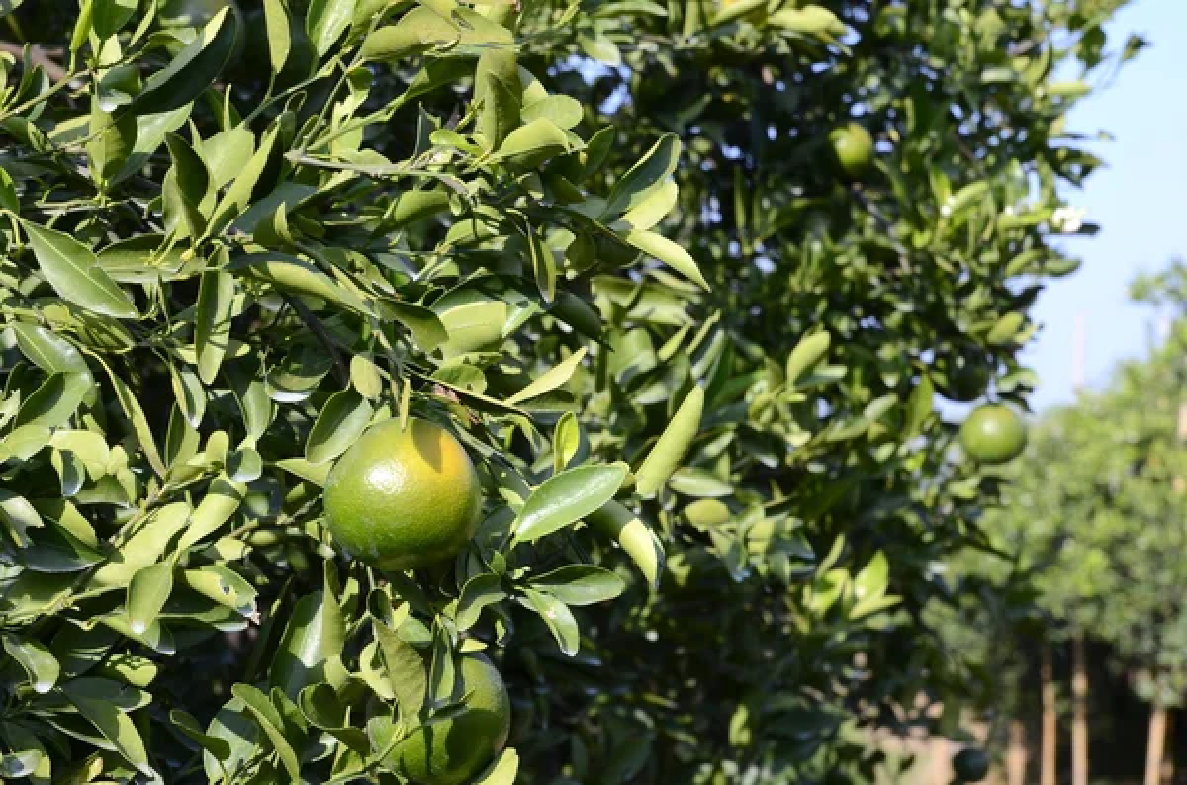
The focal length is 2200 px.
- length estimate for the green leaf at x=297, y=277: 0.065 m.
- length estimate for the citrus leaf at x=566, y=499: 0.062 m.
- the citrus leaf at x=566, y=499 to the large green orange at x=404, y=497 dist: 0.085 m.
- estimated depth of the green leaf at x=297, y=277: 1.008 m.
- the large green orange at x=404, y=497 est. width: 0.073 m.
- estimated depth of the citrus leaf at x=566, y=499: 1.052 m.
